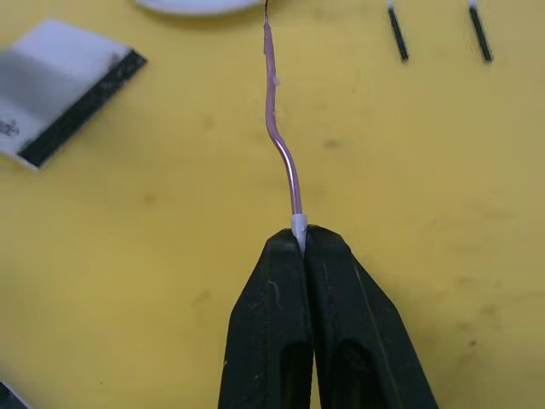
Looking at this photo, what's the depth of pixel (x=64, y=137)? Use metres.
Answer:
~0.160m
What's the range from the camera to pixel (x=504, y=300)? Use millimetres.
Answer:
~122mm
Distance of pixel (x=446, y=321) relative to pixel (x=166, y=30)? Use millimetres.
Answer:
~212mm
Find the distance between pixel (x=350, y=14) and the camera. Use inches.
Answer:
~8.0in
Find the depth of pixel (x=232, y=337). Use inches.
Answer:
~2.5in
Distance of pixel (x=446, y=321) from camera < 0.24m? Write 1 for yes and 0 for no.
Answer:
1
